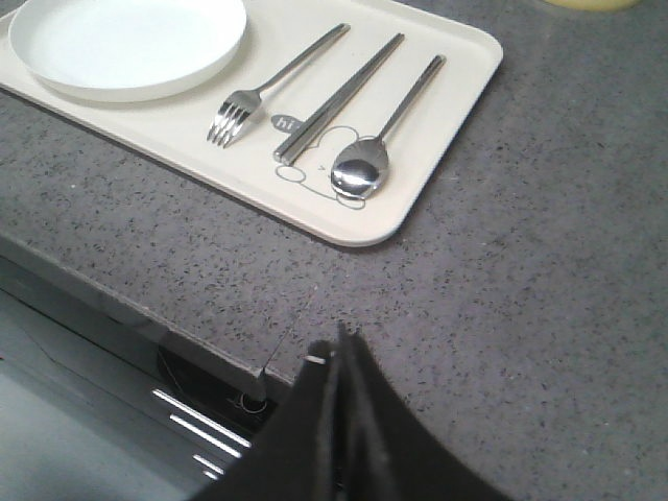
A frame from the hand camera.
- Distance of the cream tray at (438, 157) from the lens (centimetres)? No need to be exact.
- 35 cm
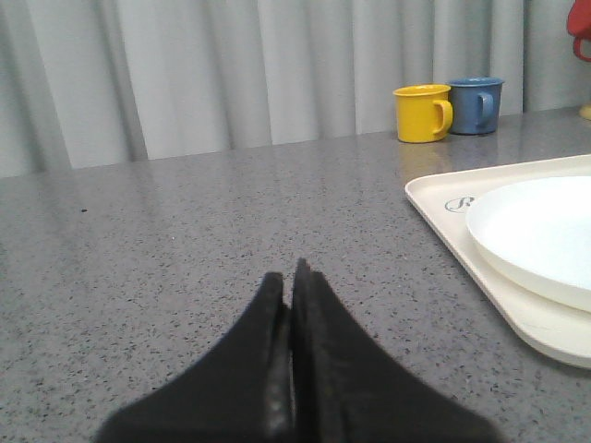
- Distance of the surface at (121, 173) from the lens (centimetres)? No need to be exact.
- 68 cm
